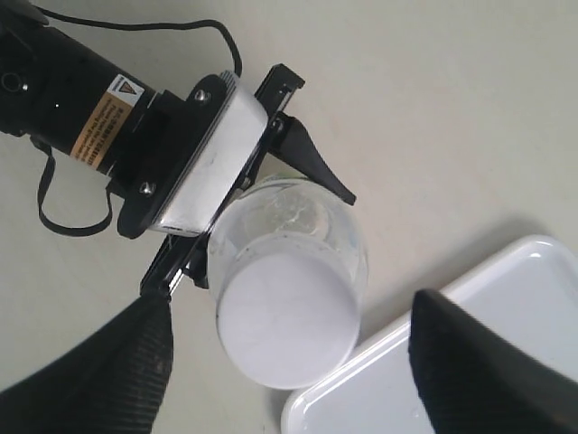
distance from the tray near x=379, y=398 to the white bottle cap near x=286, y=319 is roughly 26 cm
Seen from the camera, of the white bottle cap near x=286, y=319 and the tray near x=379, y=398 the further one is the tray.
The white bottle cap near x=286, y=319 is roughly 4 cm across.
